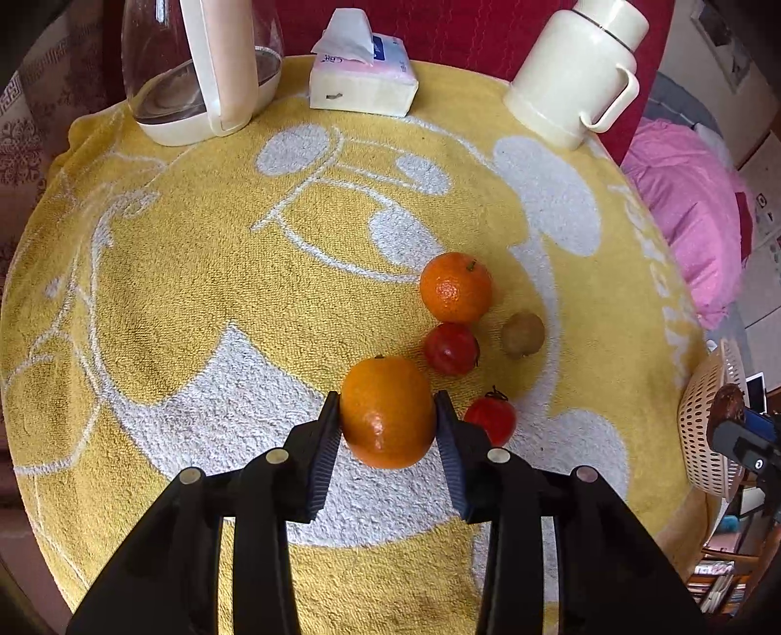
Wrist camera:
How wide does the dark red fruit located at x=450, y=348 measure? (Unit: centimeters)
2.9 centimeters
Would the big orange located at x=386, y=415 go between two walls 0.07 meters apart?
yep
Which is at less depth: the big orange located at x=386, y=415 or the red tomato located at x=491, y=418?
the big orange
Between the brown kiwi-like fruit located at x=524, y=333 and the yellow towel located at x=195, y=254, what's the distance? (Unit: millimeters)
198 millimeters
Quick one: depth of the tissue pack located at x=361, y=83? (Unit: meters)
0.196 meters
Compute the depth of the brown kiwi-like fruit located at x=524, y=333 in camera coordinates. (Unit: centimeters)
15.7 centimeters
